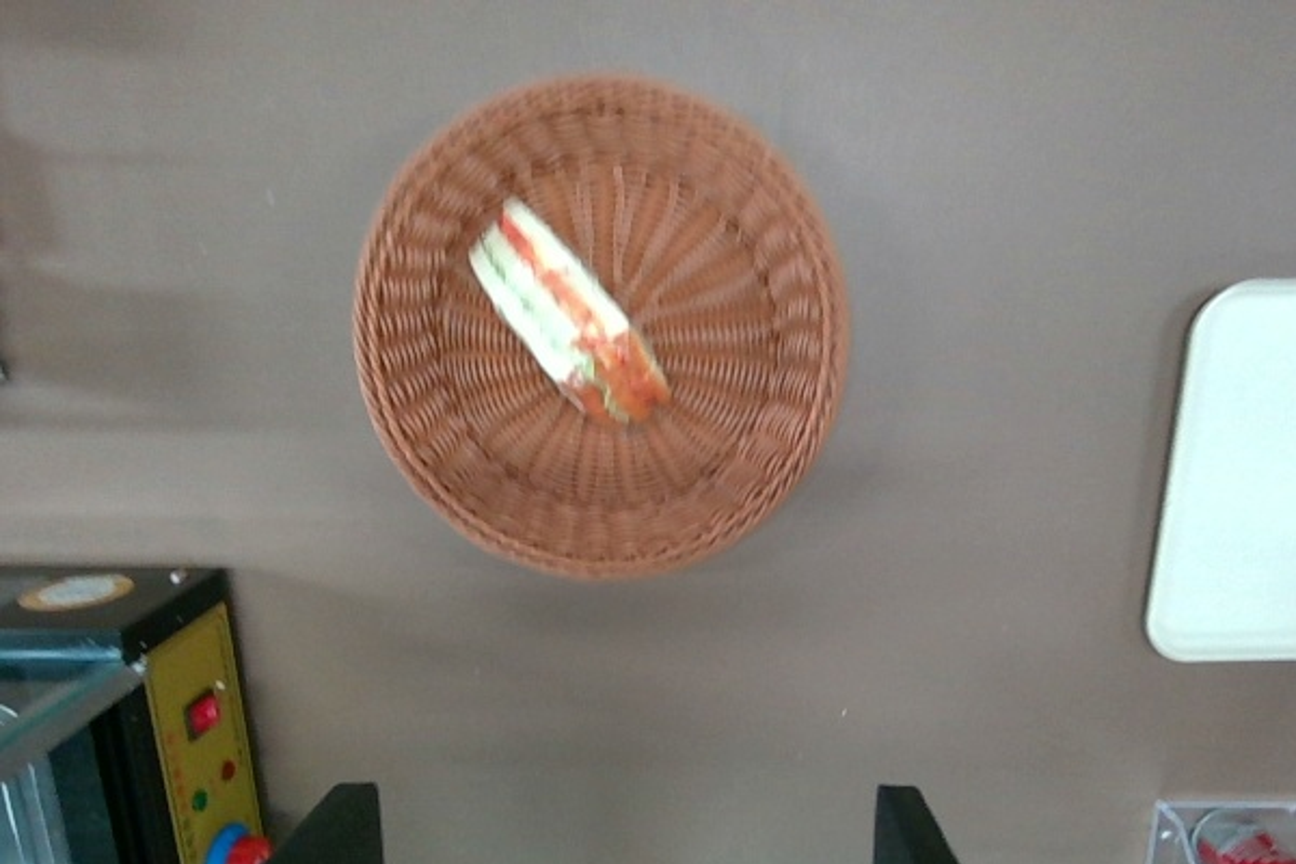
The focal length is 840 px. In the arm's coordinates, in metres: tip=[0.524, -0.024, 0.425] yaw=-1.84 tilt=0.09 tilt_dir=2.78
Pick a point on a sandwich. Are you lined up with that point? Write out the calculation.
Sandwich: pixel (571, 314)
Going straight down, the gripper lands at: (679, 454)
Error right in the image ≈ -0.055 m
Error up in the image ≈ 0.092 m
Image right, in the arm's axes = (cos(yaw), sin(yaw)) = (cos(-1.84), sin(-1.84)) = (-0.266, -0.964)
Image up, in the arm's axes = (-sin(yaw), cos(yaw)) = (0.964, -0.266)
Move = error right × image right + error up × image up = -0.055 × (-0.266, -0.964) + 0.092 × (0.964, -0.266) = (0.103, 0.029) m
New position = tip + move = (0.524, -0.024) + (0.103, 0.029) = (0.627, 0.005) m
Distance to move = √(0.103² + 0.029²) = 0.107 m
Lined up (within 0.02 m)? 0.107 ≥ 0.02, so no
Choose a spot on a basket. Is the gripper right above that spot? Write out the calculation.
Basket: pixel (443, 465)
Going straight down, the gripper lands at: (679, 454)
Error right in the image ≈ -0.149 m
Error up in the image ≈ -0.001 m
Image right, in the arm's axes = (cos(yaw), sin(yaw)) = (cos(-1.84), sin(-1.84)) = (-0.266, -0.964)
Image up, in the arm's axes = (-sin(yaw), cos(yaw)) = (0.964, -0.266)
Move = error right × image right + error up × image up = -0.149 × (-0.266, -0.964) + (-0.001) × (0.964, -0.266) = (0.039, 0.144) m
New position = tip + move = (0.524, -0.024) + (0.039, 0.144) = (0.563, 0.120) m
Distance to move = √(0.039² + 0.144²) = 0.149 m
Lined up (within 0.02 m)? 0.149 ≥ 0.02, so no
